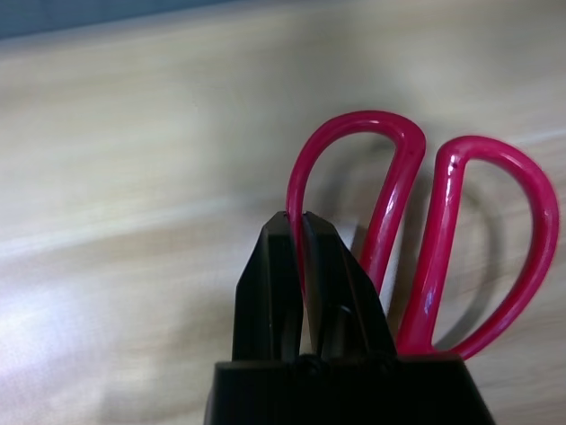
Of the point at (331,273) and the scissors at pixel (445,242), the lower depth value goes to the point at (331,273).
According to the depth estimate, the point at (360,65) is 17.5 centimetres from the camera.
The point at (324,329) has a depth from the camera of 8.9 centimetres.
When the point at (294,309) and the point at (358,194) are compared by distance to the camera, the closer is the point at (294,309).
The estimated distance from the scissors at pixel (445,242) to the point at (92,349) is 15.1 centimetres.
